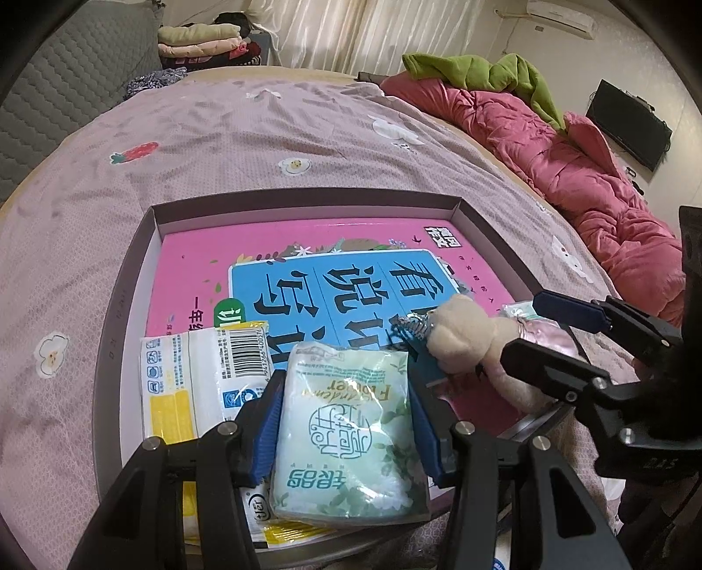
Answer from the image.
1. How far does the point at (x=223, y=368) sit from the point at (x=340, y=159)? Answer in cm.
27.6 cm.
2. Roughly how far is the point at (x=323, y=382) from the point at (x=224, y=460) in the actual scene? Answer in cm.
5.1 cm.
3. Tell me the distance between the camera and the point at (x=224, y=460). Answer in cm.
6.1 cm.
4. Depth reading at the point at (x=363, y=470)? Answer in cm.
8.2 cm.
